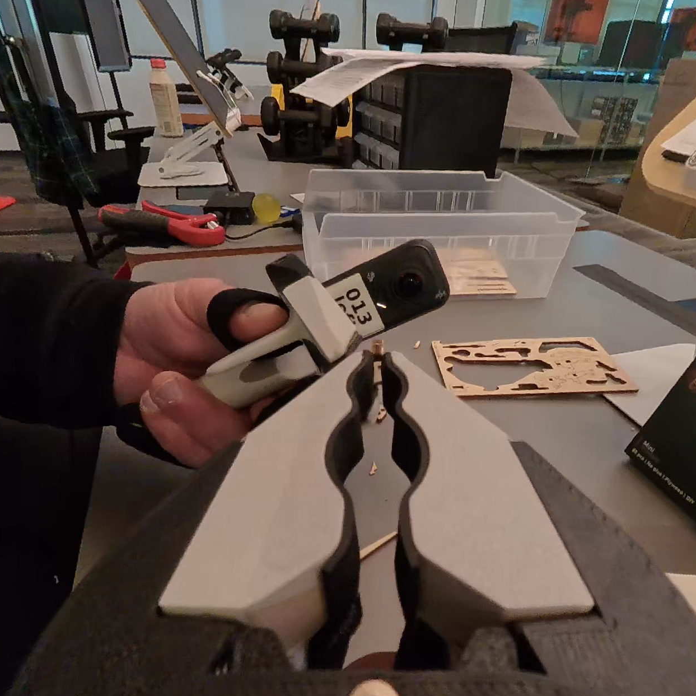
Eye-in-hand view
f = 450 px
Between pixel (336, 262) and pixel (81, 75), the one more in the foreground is pixel (336, 262).
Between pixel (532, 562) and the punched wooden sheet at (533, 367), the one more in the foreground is pixel (532, 562).
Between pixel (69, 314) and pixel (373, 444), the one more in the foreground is pixel (69, 314).
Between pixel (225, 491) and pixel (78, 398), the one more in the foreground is pixel (225, 491).
